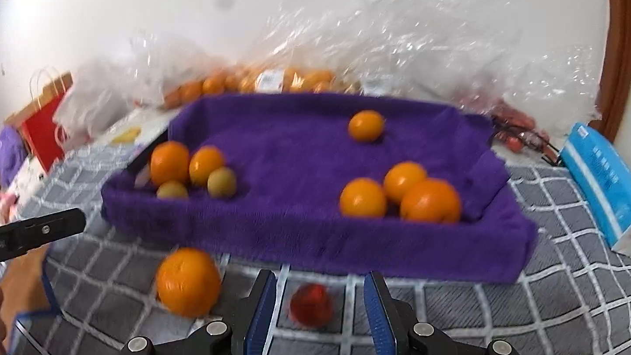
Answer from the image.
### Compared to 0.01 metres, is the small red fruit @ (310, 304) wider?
yes

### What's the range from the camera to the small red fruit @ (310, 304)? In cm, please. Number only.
13

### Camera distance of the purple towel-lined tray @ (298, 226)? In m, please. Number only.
0.15

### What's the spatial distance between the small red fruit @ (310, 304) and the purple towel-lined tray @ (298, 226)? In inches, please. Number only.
2

